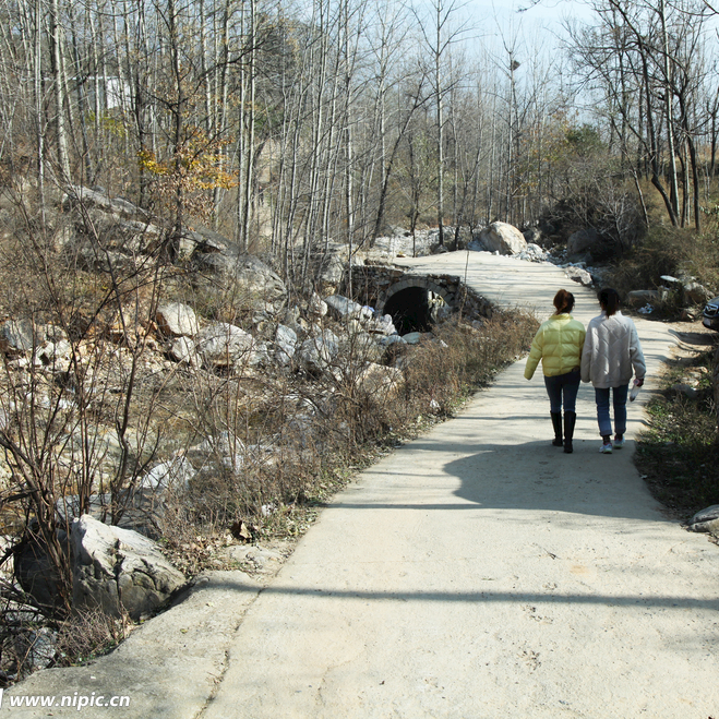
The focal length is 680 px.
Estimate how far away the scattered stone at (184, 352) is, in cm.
552.3
